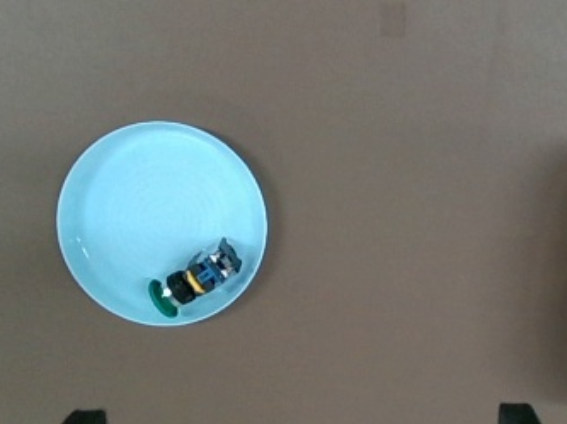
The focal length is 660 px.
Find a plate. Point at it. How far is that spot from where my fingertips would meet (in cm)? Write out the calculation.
Where the fingertips would meet: pixel (308, 420), depth ~ 16.4 cm
Plate: pixel (131, 198), depth ~ 59.2 cm
Forward = object depth - fingertip depth = 59.2 - 16.4 = 42.8 cm
Right of the fingertips ~ -18.5 cm
Down from the fingertips ~ -3.8 cm
Distance = sqrt(forward**2 + right**2 + down**2) = sqrt(42.8**2 + (-18.5)**2 + (-3.8)**2) = 46.8 cm
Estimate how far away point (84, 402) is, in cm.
61.9
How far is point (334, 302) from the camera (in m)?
0.611
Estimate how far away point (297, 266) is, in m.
0.606
